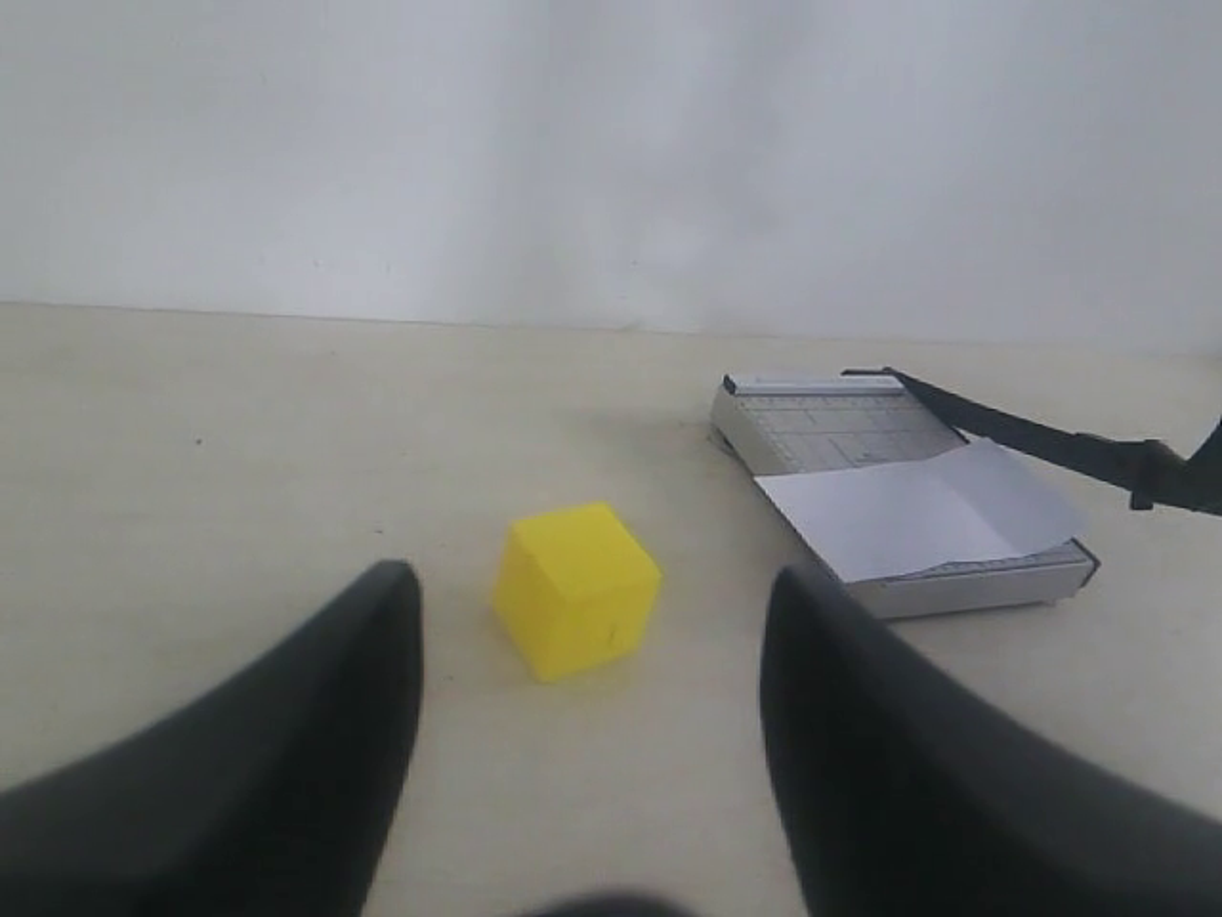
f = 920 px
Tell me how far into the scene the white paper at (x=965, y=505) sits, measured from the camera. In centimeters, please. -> 64.2
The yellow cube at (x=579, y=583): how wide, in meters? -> 0.091
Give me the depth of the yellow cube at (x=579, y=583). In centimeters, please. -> 45.8
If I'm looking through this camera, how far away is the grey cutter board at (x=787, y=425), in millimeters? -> 682
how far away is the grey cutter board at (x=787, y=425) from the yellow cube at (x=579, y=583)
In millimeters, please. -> 280
